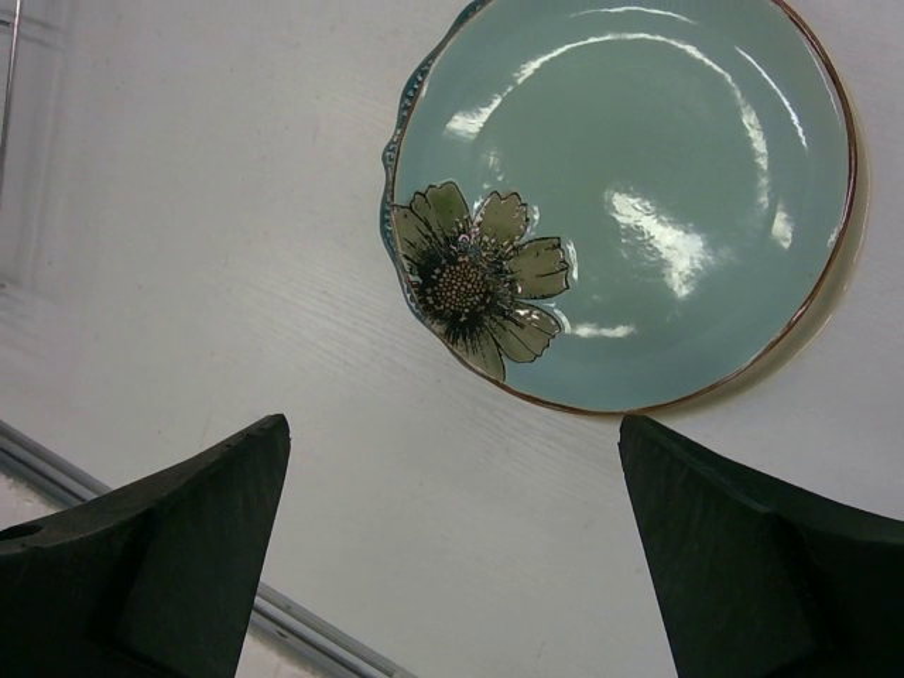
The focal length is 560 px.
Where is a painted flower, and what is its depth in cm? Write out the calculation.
Location: (475, 274)
Edge pixels: (415, 195), (548, 342)
Apparent size = sqrt((548 - 415)^2 + (342 - 195)^2) = 198 px
True size: about 9.6 cm
Depth = focal length * true size / apparent size = 560 * 9.6 / 198 = 27.2 cm
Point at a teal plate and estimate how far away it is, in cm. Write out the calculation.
Location: (623, 180)
Edge pixels: (383, 206), (851, 206)
Apparent size = 851 - 383 = 468 px
True size: about 20.0 cm
Depth = focal length * true size / apparent size = 560 * 20.0 / 468 = 23.9 cm
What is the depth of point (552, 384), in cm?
26.0
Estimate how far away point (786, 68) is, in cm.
21.9
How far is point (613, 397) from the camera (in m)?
0.251
